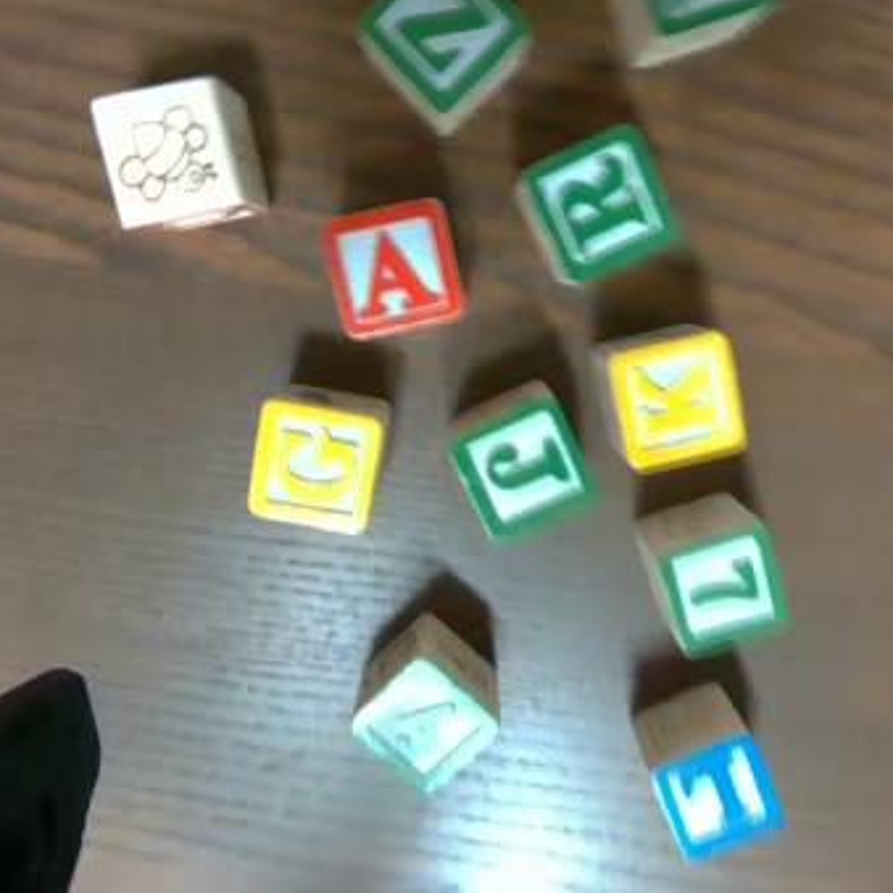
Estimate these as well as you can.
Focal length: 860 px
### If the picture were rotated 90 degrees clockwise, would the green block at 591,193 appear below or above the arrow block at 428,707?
below

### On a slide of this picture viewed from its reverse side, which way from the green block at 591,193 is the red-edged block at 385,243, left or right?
right

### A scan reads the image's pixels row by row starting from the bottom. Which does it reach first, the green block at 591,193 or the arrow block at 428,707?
the arrow block

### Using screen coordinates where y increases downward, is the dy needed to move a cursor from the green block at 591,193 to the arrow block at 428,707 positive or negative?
positive

